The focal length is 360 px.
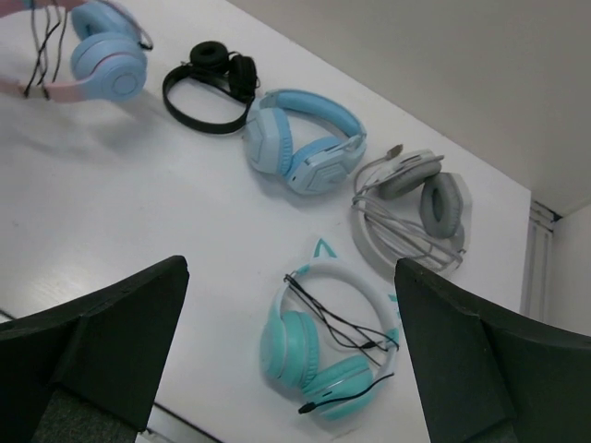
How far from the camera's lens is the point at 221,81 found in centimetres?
63.6

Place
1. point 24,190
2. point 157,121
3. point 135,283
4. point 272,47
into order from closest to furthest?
point 135,283 → point 24,190 → point 157,121 → point 272,47

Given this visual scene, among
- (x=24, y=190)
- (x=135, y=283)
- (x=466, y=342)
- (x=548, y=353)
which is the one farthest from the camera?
(x=24, y=190)

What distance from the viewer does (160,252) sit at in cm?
47.5

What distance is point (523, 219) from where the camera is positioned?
2.429ft

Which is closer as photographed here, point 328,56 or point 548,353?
point 548,353

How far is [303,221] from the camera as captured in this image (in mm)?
569

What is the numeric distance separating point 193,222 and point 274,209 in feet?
0.406

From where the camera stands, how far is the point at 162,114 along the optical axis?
58.1 cm

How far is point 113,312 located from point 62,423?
2.5 centimetres

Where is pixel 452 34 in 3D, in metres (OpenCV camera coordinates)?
(0.265, -0.329, 0.640)

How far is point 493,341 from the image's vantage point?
7.3 centimetres

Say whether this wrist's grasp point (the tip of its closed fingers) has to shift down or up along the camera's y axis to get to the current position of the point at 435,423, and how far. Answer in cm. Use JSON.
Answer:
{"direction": "down", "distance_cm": 4.0}

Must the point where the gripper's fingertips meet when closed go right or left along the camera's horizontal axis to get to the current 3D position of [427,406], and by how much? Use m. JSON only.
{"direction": "right", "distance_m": 0.044}

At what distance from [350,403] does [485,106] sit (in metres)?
0.608

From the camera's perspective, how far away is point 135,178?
1.684ft

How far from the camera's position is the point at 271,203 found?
1.854 ft

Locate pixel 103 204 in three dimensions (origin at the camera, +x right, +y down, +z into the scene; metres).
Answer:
(-0.268, -0.019, 0.482)

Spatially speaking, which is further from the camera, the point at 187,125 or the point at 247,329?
the point at 187,125

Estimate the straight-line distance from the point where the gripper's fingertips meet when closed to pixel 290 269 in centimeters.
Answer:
37.7

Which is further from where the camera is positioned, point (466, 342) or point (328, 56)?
point (328, 56)

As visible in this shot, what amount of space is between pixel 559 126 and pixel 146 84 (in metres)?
0.749

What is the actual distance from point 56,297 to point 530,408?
0.482 metres

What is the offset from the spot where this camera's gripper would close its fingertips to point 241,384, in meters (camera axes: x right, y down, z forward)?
(-0.069, 0.179, 0.282)

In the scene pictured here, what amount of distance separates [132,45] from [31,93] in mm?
133

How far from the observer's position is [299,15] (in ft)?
2.400

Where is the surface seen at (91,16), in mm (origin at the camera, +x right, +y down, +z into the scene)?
(-270, -259, 458)
